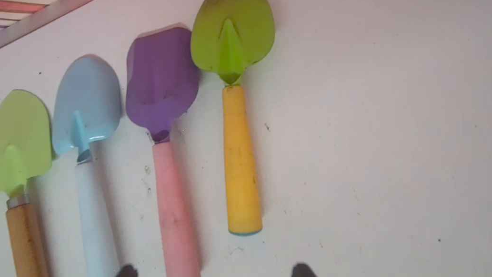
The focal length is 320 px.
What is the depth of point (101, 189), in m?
0.29
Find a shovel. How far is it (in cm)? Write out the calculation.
Location: (162, 82)
Opposite edges: (161, 31), (163, 253)
Span in pixels = sqrt((163 - 161)^2 + (253 - 31)^2) = 222 px
Actual span: about 17.4 cm
Distance = focal length * actual span / span in pixels = 320 * 17.4 / 222 = 25.1 cm
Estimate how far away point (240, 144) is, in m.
0.24
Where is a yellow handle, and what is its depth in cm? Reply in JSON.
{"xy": [245, 217], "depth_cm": 22.8}
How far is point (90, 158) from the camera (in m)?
0.28
